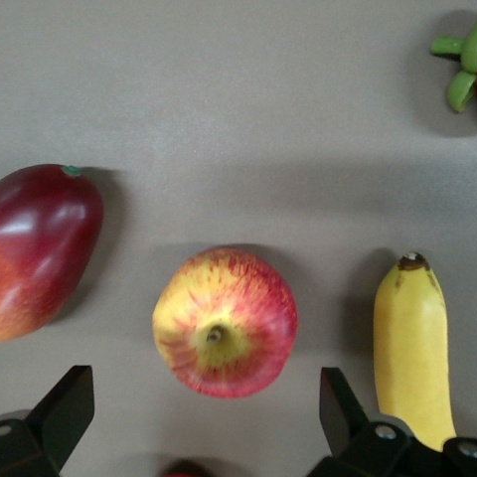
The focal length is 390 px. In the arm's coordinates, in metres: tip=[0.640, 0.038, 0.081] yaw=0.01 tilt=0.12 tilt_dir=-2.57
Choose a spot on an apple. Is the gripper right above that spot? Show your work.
Apple: pixel (224, 317)
Going straight down, the gripper lands at: (213, 366)
Gap right in the picture ≈ 0.006 m
Gap up in the picture ≈ 0.024 m
Picture right, in the arm's axes = (cos(yaw), sin(yaw)) = (cos(0.01), sin(0.01)) = (1.000, 0.010)
Picture up, in the arm's axes = (-sin(yaw), cos(yaw)) = (-0.010, 1.000)
Move = gap right × picture right + gap up × picture up = 0.006 × (1.000, 0.010) + 0.024 × (-0.010, 1.000) = (0.006, 0.024) m
Goal = tip + move = (0.640, 0.038) + (0.006, 0.024) = (0.646, 0.062) m
Distance to move = √(0.006² + 0.024²) = 0.025 m
Lined up (within 0.02 m)? 0.025 ≥ 0.02, so no
